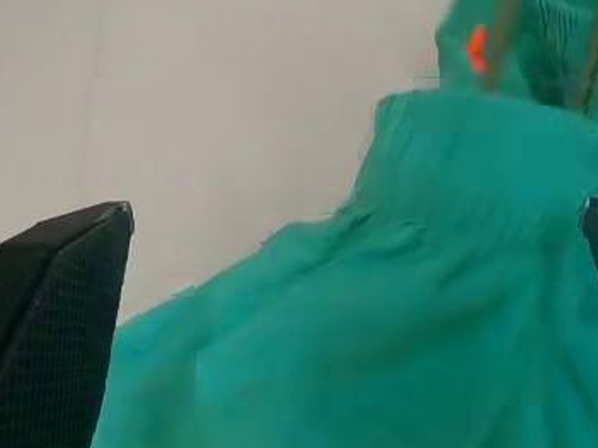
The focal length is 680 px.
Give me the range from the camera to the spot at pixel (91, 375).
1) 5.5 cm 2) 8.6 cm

2)

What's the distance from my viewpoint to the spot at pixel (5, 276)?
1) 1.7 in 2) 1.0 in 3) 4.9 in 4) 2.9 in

4)

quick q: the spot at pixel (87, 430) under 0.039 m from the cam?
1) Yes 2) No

2)

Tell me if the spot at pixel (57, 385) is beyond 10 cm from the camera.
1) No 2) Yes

1)

